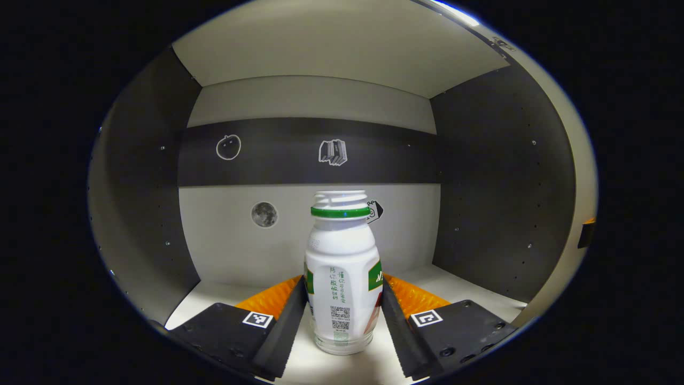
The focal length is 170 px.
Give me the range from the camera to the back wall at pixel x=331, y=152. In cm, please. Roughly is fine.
Estimated at 25 cm.

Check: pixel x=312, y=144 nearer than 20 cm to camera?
no

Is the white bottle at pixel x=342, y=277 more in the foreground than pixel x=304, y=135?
yes

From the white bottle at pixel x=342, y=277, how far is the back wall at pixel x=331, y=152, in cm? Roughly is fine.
It comes to 20 cm.

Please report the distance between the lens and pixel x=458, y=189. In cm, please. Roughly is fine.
It's roughly 26 cm from the lens.

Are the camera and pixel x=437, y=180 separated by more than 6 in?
yes

